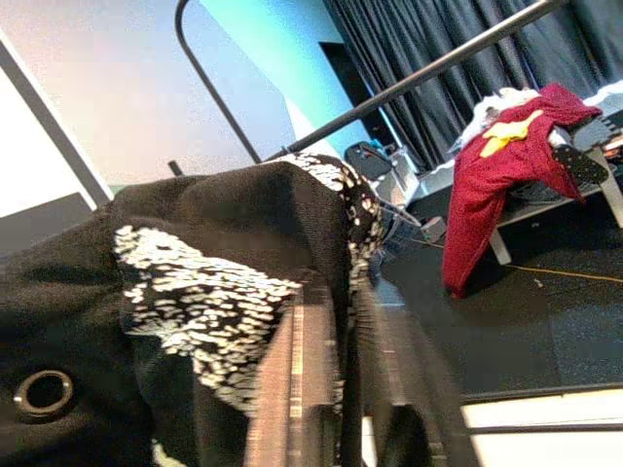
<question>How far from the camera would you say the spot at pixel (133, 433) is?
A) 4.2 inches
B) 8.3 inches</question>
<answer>A</answer>
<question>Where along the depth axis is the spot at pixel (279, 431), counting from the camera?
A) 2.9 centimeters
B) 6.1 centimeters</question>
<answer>B</answer>
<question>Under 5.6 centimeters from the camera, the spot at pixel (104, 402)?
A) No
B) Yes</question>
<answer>A</answer>
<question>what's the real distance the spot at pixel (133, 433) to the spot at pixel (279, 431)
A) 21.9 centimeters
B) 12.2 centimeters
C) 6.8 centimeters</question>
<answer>C</answer>
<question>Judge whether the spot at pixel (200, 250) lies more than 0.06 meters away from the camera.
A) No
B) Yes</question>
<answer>B</answer>
